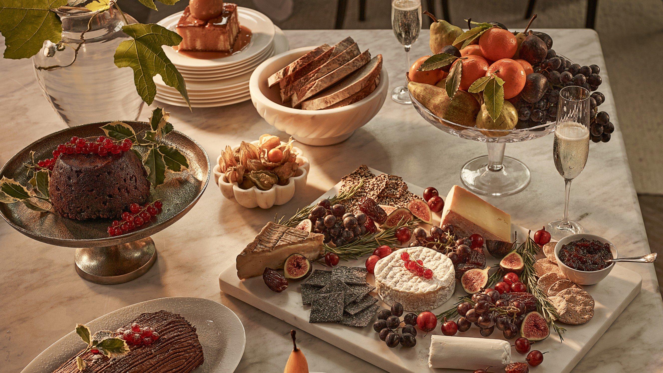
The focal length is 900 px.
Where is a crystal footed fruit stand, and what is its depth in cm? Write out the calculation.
Location: (494, 162)
Endpoints: (410, 95), (529, 177)
Apparent size = √((529 - 410)² + (177 - 95)²) = 145 px
Real size ≈ 22.8 cm
Depth = focal length · real size / apparent size = 900 · 22.8 / 145 = 141.5 cm
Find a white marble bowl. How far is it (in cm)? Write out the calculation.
Location: (311, 119)
Endpoints: (248, 89), (372, 118)
Apparent size = √((372 - 248)² + (118 - 89)²) = 127 px
Real size ≈ 20.4 cm
Depth = focal length · real size / apparent size = 900 · 20.4 / 127 = 144.6 cm
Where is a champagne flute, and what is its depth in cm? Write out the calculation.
Location: (570, 148)
Endpoints: (562, 237), (574, 86)
Apparent size = √((574 - 562)² + (237 - 86)²) = 151 px
Real size ≈ 20.5 cm
Depth = focal length · real size / apparent size = 900 · 20.5 / 151 = 122.2 cm
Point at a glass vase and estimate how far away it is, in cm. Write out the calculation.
Location: (88, 68)
Endpoints: (78, 8), (96, 120)
Apparent size = √((96 - 78)² + (120 - 8)²) = 113 px
Real size ≈ 16.7 cm
Depth = focal length · real size / apparent size = 900 · 16.7 / 113 = 133.0 cm
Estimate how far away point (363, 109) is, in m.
1.430
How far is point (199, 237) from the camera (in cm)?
135.1
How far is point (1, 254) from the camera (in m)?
1.332
